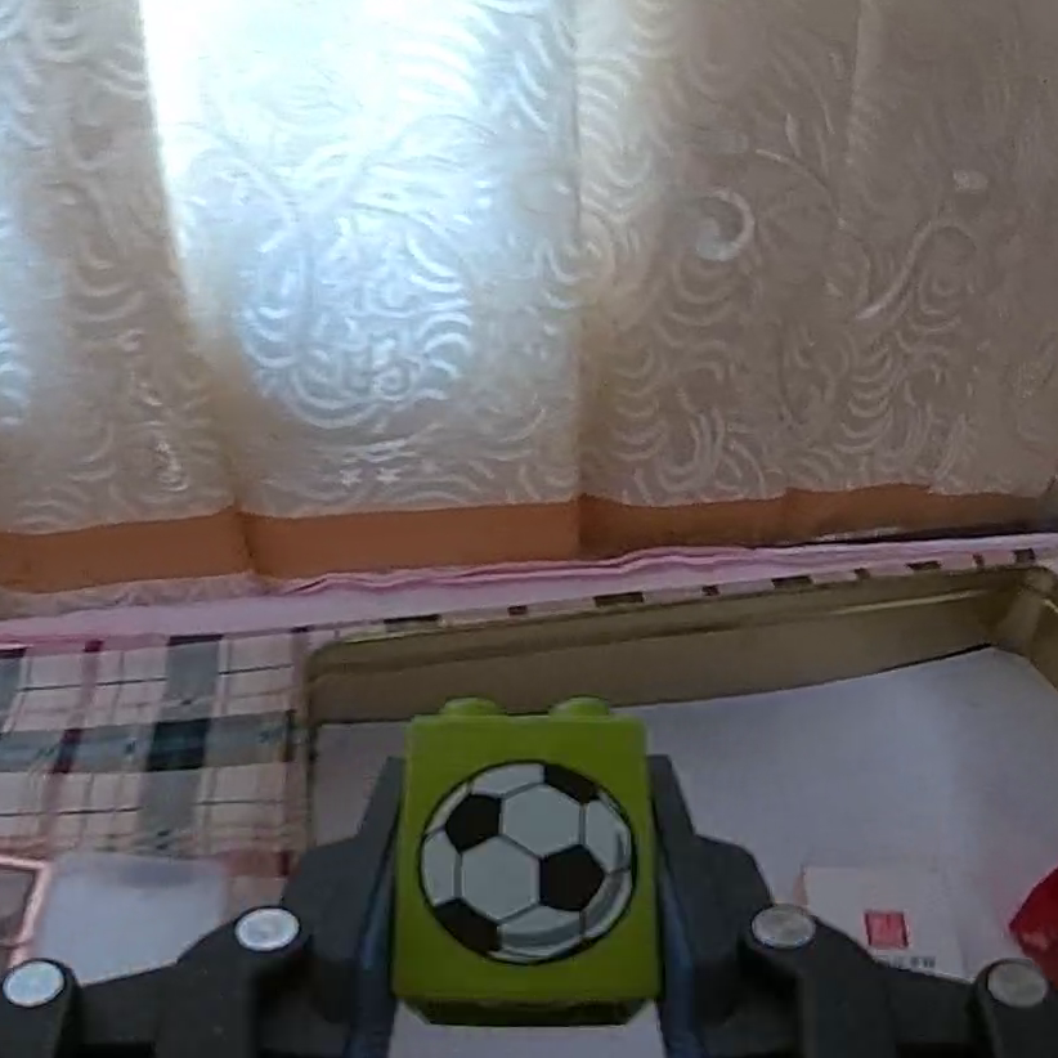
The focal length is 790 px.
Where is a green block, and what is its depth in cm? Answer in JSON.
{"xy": [523, 819], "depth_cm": 9.4}
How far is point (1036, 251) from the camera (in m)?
0.31
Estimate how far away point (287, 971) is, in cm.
7.2
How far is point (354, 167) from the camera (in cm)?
23.4
